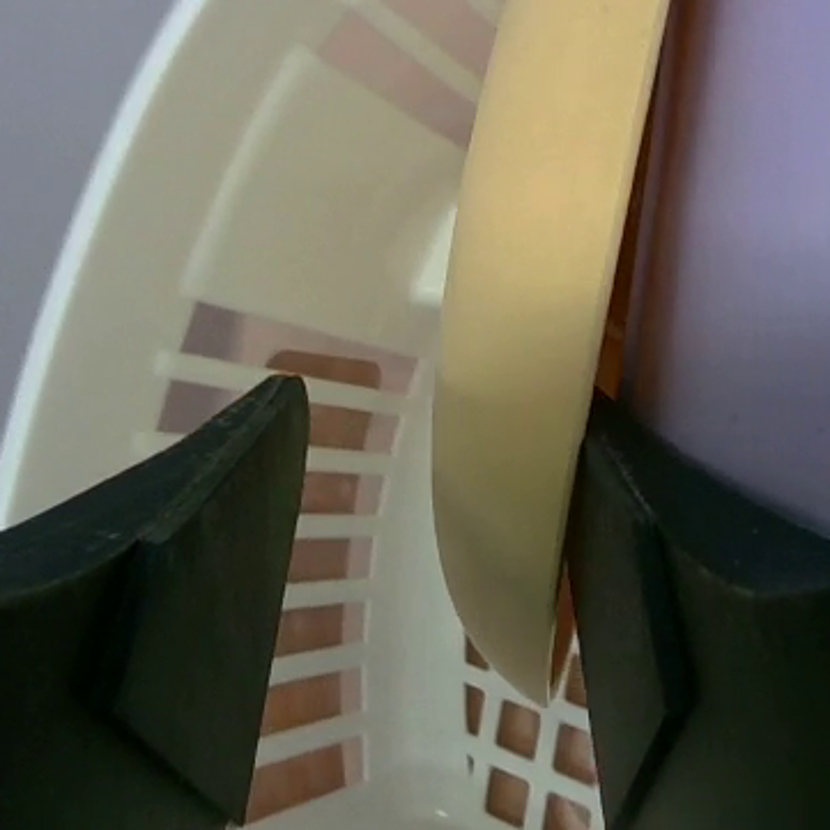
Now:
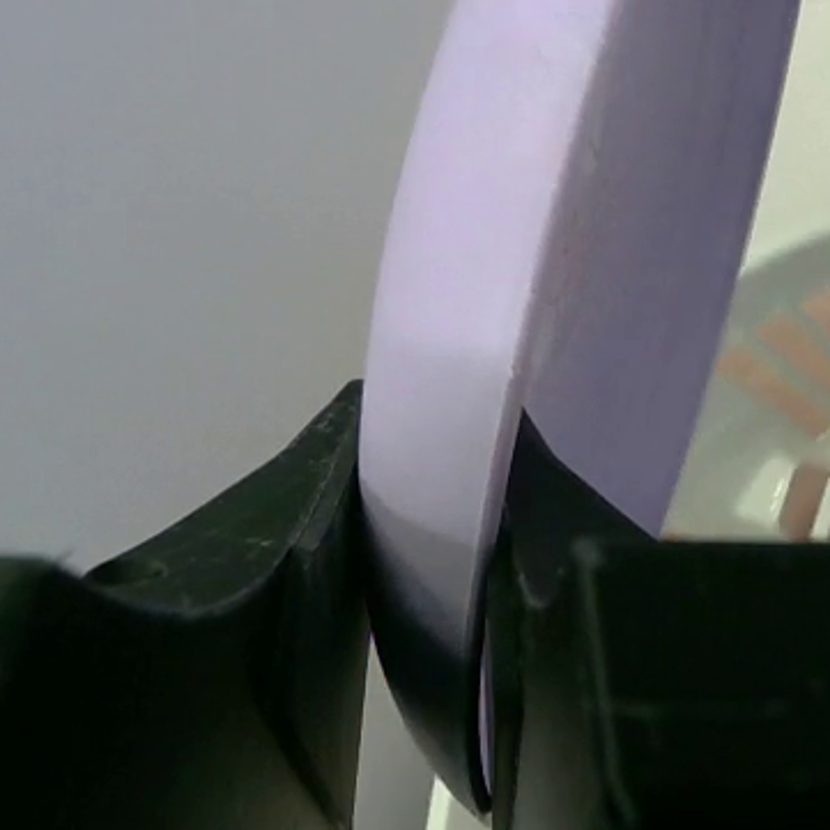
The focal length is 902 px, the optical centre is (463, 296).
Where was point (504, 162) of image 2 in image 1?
moved
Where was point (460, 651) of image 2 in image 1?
on the gripper
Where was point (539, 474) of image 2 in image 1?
on the gripper
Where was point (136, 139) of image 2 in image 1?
out of view
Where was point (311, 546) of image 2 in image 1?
on the gripper
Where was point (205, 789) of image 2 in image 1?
on the gripper
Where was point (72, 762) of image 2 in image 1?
on the gripper
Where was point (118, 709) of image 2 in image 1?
on the gripper
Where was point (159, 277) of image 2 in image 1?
out of view
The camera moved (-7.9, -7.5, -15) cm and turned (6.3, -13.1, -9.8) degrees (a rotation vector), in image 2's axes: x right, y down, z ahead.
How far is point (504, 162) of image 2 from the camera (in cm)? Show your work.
Same point in image 1: it moved, so can't triangulate
Estimated depth: about 8.2 cm
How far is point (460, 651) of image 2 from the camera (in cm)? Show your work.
Same point in image 1: it moves with the camera, so can't triangulate
Estimated depth: about 9.6 cm
